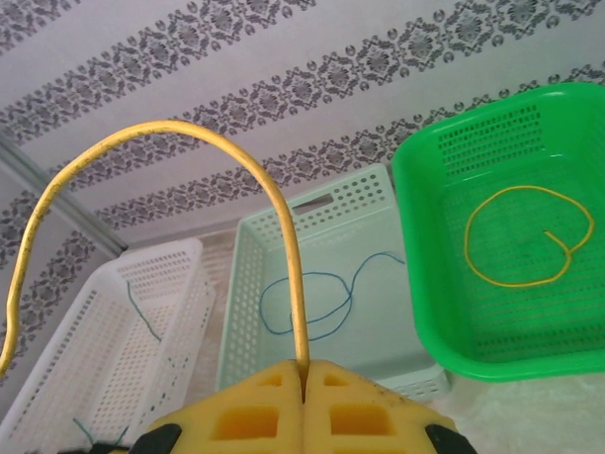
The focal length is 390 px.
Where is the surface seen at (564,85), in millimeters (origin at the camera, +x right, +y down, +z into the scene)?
(335, -180, 494)

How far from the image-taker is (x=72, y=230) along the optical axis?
0.905 metres

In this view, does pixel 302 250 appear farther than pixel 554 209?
Yes

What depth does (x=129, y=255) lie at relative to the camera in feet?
2.262

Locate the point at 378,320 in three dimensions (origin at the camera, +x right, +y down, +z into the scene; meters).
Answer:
(0.097, 0.121, 0.497)

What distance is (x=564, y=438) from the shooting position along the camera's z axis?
336 millimetres

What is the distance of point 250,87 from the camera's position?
0.606 m

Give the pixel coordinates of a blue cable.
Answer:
(304,277)

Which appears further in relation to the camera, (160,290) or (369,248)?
(160,290)

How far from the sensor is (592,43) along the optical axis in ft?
1.559

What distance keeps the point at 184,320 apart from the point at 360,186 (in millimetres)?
328

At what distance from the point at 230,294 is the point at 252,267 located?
9.1 cm

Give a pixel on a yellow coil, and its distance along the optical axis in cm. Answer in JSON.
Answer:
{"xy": [528, 188], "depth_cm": 52.5}

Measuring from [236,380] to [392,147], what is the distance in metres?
0.424

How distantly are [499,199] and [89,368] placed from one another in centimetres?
69.7

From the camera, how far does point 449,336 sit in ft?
1.254

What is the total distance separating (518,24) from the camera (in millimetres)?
475

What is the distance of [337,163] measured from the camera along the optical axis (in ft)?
2.236
